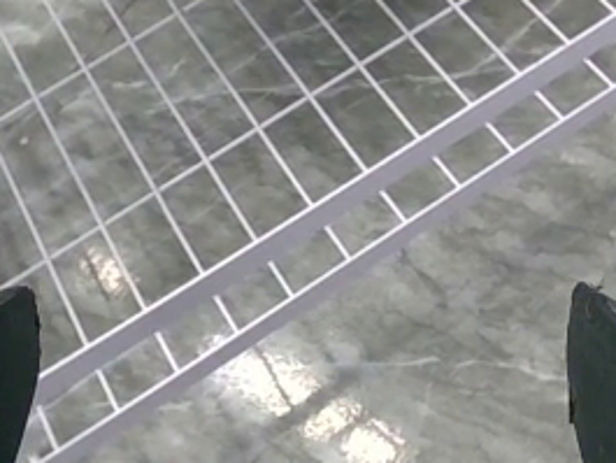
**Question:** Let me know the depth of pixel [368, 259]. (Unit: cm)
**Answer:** 35.4 cm

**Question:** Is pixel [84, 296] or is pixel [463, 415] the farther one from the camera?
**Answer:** pixel [84, 296]

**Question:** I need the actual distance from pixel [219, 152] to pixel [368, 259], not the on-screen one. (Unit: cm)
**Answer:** 12.7 cm

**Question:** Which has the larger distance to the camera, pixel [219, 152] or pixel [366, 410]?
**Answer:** pixel [219, 152]

